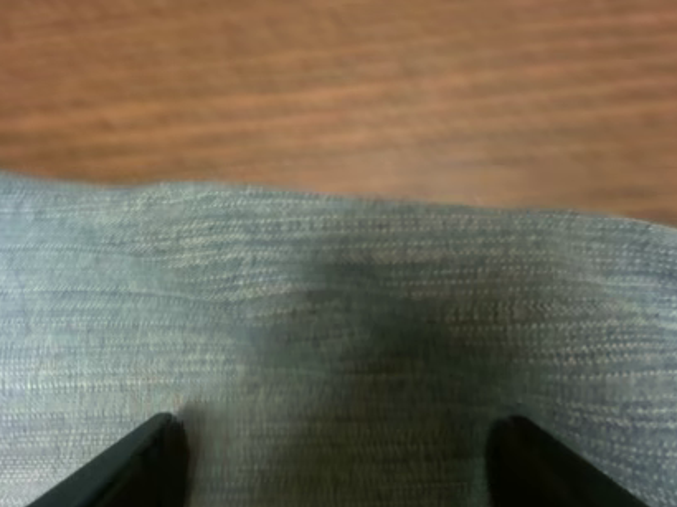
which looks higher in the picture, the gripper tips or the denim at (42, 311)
The denim at (42, 311)
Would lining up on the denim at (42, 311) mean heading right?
Nope
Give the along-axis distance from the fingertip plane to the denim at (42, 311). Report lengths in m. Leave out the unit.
0.024
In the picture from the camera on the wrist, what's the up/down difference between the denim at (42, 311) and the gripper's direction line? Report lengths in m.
0.013 up
